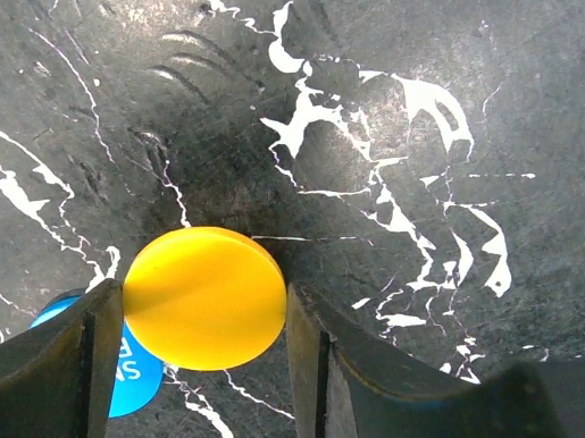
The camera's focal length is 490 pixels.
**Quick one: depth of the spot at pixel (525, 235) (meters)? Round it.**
That's 0.16 meters.

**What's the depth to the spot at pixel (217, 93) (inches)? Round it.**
It's 5 inches away.

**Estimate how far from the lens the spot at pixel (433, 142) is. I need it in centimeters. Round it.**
Roughly 15 centimeters.

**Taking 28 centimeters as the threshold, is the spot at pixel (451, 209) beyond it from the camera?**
No

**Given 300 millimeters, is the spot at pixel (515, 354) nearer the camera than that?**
Yes

